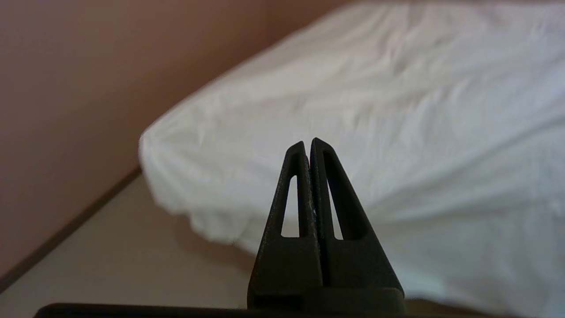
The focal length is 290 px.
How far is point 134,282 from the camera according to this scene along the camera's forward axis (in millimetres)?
960

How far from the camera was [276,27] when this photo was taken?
251.7cm

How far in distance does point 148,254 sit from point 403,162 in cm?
97.5

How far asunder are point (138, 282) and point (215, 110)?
0.758 metres

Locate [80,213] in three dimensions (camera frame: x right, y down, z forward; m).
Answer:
(-0.849, 0.216, 1.178)

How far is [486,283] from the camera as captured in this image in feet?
1.578

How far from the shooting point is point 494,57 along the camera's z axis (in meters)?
0.559

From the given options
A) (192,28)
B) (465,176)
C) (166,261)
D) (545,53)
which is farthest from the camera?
(192,28)

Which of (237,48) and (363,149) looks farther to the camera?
(237,48)

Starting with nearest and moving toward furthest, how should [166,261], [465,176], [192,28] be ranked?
[465,176]
[166,261]
[192,28]

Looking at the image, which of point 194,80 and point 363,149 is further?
point 194,80

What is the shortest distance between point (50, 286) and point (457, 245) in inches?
49.42

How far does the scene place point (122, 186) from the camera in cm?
133.3

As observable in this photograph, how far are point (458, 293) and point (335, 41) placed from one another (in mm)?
652

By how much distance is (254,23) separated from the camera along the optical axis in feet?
7.254

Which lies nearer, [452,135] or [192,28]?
[452,135]

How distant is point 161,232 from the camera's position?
110.3 cm

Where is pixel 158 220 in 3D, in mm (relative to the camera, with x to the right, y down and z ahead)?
(-505, 237, 1147)

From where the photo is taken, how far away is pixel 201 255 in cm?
100.0

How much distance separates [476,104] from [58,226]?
139.5 centimetres

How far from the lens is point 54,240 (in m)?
1.098

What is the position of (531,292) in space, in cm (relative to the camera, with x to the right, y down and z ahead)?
(40.1, 21.3, 46.3)

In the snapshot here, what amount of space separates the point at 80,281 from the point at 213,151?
0.900 meters
